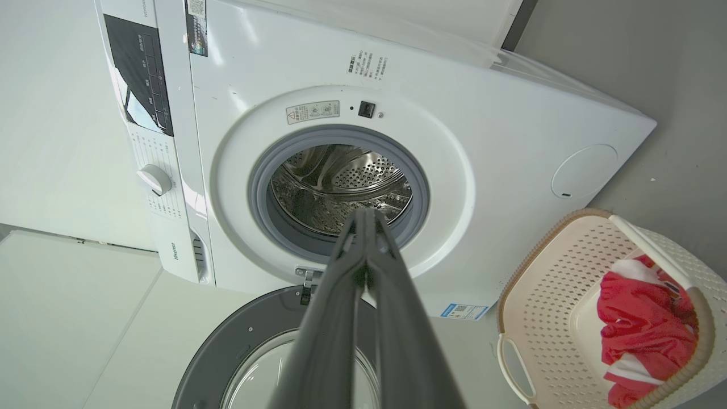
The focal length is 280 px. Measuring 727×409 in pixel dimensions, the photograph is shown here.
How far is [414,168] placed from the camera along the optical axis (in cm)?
49.2

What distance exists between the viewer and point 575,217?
42.2 cm

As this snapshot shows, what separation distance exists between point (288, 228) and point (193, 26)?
39.8cm

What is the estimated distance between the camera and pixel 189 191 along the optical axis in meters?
0.504

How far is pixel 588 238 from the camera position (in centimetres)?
45.2

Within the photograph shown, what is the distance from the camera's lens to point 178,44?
1.161 ft

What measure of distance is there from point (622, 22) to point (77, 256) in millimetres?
2675

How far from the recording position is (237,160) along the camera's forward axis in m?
0.474

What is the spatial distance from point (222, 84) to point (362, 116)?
202 mm

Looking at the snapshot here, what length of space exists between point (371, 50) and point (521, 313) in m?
0.543

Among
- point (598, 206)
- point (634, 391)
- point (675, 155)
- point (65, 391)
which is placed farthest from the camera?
point (65, 391)

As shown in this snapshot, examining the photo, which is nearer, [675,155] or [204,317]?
[675,155]

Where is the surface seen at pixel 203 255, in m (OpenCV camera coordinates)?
(-0.347, 0.118, 0.615)

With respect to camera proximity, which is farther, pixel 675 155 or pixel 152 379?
pixel 152 379

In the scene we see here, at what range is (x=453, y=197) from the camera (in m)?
0.532

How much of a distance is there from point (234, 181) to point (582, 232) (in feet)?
1.944

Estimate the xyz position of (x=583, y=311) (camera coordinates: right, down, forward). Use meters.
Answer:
(0.424, 0.209, 0.522)

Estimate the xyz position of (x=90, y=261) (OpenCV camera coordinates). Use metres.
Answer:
(-1.677, 0.366, 1.674)

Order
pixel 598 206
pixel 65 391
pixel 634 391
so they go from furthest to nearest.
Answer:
pixel 65 391, pixel 598 206, pixel 634 391

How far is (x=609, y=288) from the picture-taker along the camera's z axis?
16.18 inches

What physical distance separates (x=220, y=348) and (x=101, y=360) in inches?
51.59

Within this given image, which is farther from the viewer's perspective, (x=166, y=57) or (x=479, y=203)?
(x=479, y=203)

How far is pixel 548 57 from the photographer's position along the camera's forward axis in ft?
2.412
